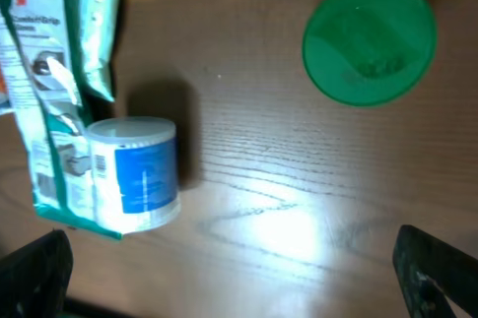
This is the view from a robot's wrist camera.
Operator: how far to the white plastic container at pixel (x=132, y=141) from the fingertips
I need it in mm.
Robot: 174
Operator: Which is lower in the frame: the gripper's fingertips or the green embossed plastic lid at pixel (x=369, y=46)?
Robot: The gripper's fingertips.
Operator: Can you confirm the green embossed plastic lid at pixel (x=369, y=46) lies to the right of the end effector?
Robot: Yes.
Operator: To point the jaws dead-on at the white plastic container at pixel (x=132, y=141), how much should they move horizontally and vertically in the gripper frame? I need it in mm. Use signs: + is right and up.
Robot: -74, -34
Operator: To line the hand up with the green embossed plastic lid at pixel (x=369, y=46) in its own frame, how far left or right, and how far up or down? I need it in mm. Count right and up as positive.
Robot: 73, 46
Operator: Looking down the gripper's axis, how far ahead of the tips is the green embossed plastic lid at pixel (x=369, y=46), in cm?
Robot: 9.9
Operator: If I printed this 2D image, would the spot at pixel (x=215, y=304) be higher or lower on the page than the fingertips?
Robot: Lower.
